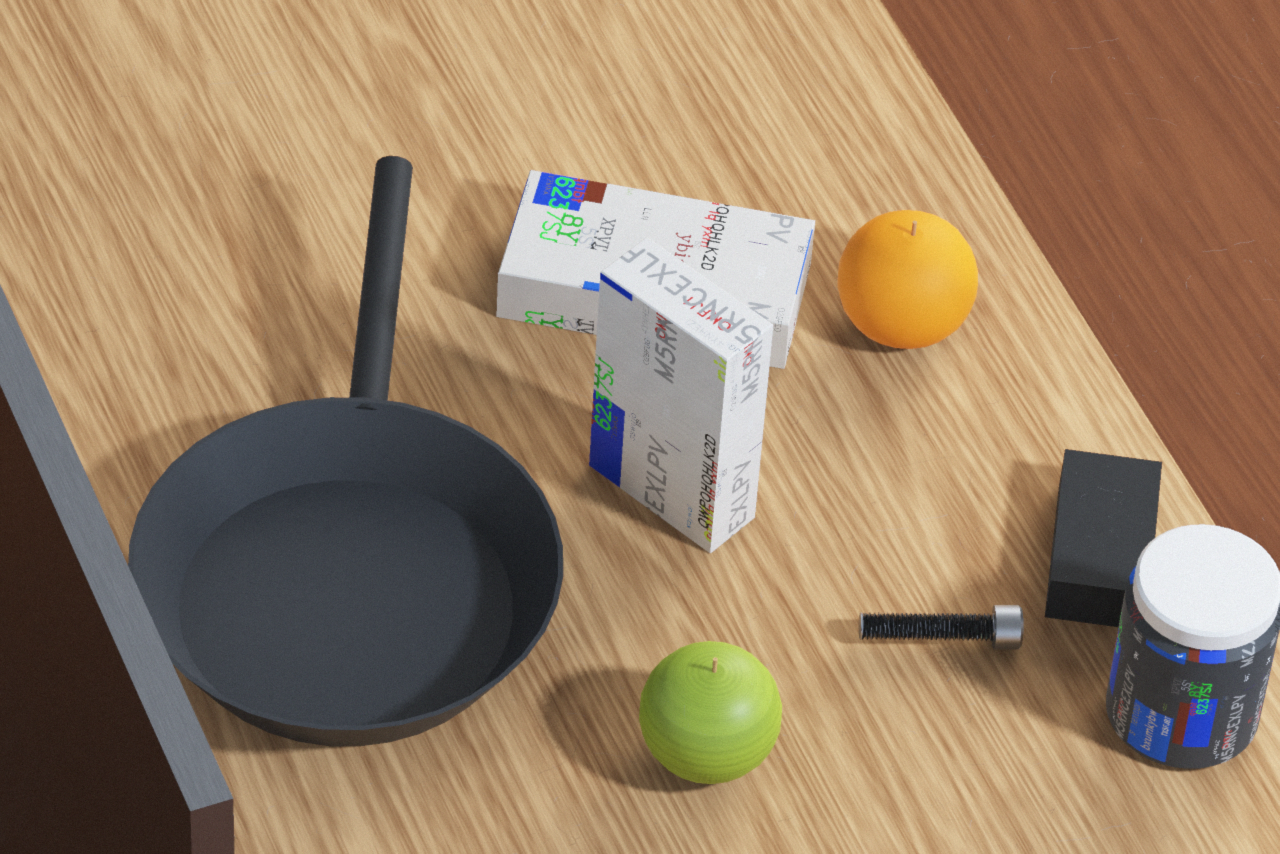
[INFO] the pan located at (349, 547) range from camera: 284 centimeters
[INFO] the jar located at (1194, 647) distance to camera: 269 centimeters
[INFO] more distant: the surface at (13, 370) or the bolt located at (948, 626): the bolt located at (948, 626)
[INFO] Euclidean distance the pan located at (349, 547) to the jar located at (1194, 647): 49 centimeters
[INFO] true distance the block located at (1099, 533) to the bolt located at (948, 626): 10 centimeters
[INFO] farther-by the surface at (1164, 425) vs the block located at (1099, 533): 113 centimeters
